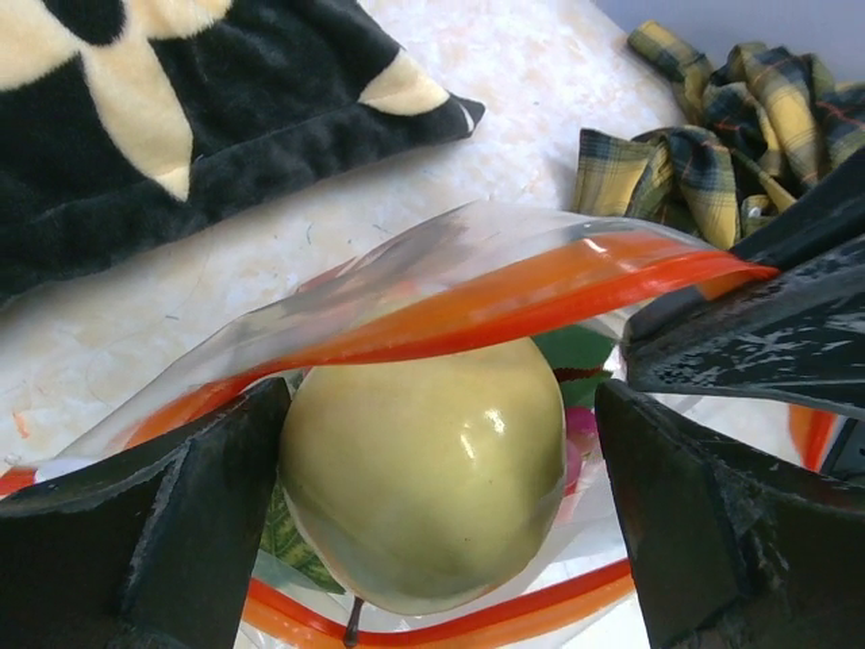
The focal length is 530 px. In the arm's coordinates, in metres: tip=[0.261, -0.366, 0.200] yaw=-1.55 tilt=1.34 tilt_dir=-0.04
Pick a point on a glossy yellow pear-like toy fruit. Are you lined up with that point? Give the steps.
Glossy yellow pear-like toy fruit: pixel (422, 473)
Where the gripper would land if lowered straight down: (442, 393)
Error right in the picture ~ -0.012 m
Error up in the picture ~ -0.028 m
Picture right, in the arm's axes = (cos(yaw), sin(yaw)) = (cos(-1.55), sin(-1.55)) = (0.021, -1.000)
Picture up, in the arm's axes = (-sin(yaw), cos(yaw)) = (1.000, 0.021)
Move = error right * picture right + error up * picture up = -0.012 * (0.021, -1.000) + (-0.028) * (1.000, 0.021) = (-0.028, 0.011) m
Target = tip + move = (0.261, -0.366) + (-0.028, 0.011) = (0.233, -0.355) m
Length of the move = sqrt((-0.028)**2 + 0.011**2) = 0.030 m
Lined up (within 0.02 m)? 0.030 >= 0.02, so no
